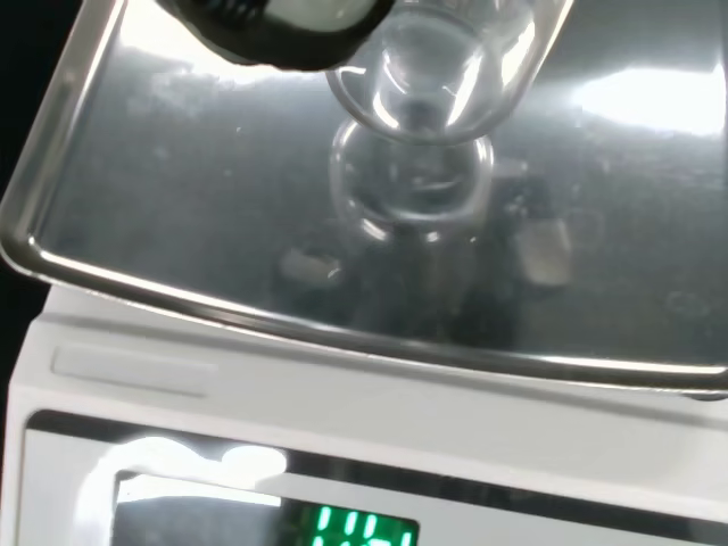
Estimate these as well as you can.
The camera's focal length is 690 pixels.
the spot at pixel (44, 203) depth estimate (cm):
17.2
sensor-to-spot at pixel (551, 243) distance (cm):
17.5
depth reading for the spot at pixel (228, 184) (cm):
17.8
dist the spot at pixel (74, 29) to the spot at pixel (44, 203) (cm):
5.3
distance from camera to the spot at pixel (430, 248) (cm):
17.3
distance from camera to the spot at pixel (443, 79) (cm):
18.9
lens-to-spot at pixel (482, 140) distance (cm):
18.5
